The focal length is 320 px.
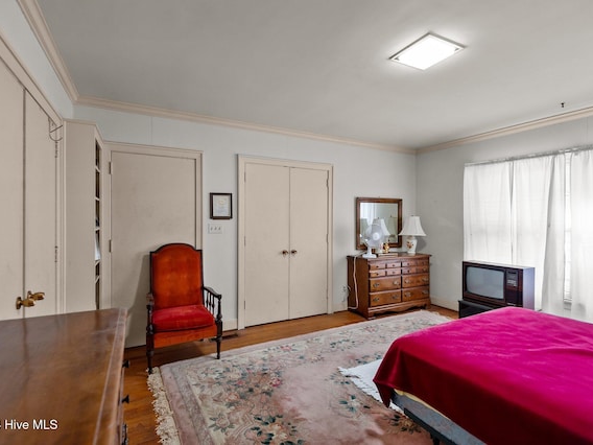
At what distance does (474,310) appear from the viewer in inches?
158

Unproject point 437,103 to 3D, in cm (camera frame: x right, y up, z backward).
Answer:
(149, 125, -333)

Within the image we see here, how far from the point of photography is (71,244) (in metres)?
2.41

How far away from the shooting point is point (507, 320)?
2386 mm

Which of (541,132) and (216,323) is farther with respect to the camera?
(541,132)

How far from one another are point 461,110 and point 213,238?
10.5ft

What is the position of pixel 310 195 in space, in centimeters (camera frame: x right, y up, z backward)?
(20, 38, -450)

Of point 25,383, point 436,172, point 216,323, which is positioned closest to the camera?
point 25,383

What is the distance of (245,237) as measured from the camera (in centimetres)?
402

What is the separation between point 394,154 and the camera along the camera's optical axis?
5.30 m

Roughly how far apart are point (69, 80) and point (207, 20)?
1.58 m

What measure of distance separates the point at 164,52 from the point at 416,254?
14.2 feet

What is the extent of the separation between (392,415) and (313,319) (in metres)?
2.23

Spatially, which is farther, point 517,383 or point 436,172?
point 436,172

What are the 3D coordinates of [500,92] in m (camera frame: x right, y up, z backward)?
(1.94, 1.24, -3.01)

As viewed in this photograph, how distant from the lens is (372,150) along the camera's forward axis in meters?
5.07

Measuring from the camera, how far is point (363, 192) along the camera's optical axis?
4.99 meters

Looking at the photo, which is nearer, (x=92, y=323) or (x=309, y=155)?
(x=92, y=323)

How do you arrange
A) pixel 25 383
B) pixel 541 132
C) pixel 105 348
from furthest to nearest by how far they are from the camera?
pixel 541 132 → pixel 105 348 → pixel 25 383

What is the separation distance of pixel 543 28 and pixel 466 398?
2.26 m

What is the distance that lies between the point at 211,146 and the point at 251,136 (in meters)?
0.54

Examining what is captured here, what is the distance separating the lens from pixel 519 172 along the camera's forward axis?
403cm

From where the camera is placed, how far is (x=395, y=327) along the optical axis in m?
3.98
